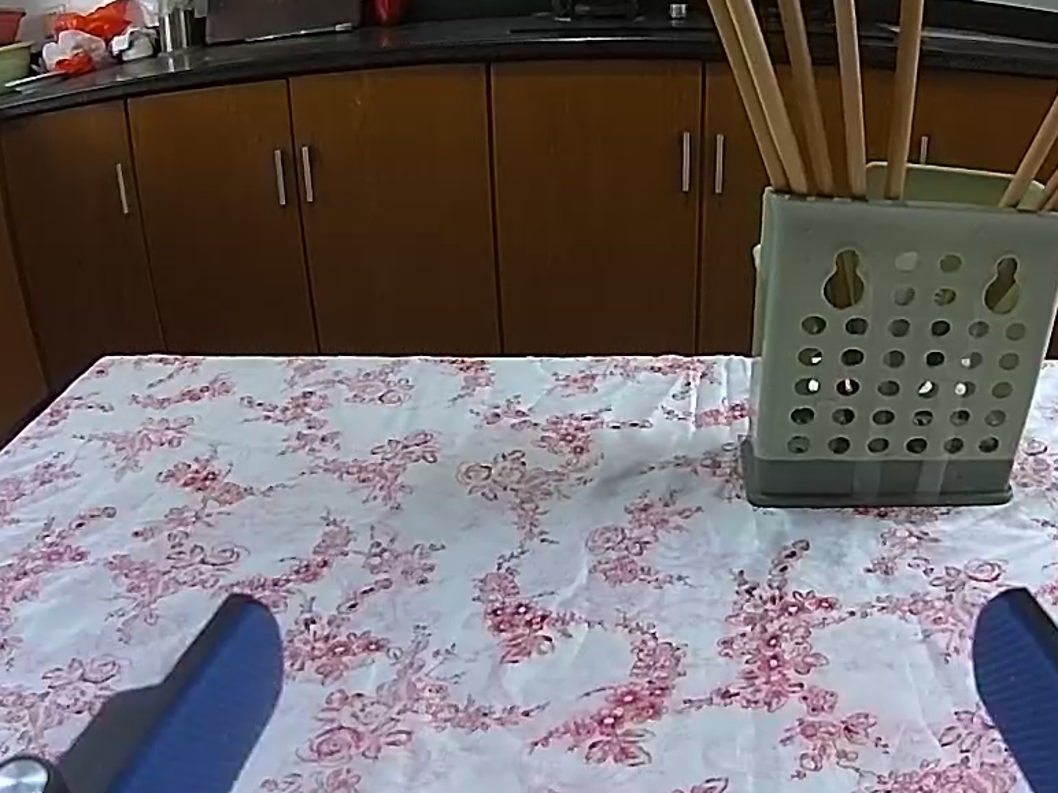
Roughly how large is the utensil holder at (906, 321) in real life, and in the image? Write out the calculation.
Real span ≈ 15.2 cm
Opposite edges: (897, 504), (923, 166)
Span in the image = √((923 − 897)² + (504 − 166)²) = 339 px
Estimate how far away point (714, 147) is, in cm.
144.1
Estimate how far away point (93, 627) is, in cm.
27.4
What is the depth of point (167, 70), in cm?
141.9
